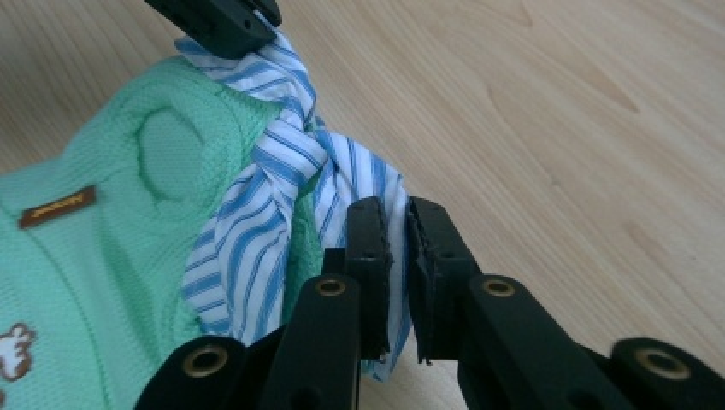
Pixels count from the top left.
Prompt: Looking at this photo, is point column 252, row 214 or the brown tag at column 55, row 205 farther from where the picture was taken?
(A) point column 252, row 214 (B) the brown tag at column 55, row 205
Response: (B) the brown tag at column 55, row 205

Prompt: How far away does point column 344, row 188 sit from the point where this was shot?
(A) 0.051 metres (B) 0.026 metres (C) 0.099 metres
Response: (C) 0.099 metres

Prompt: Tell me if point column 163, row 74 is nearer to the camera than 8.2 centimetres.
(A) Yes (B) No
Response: (B) No

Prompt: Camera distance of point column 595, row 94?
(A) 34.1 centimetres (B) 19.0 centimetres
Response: (B) 19.0 centimetres

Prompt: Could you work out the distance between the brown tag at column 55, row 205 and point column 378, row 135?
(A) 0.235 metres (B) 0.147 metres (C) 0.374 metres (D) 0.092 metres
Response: (B) 0.147 metres

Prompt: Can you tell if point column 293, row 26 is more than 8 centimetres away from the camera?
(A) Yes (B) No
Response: (A) Yes

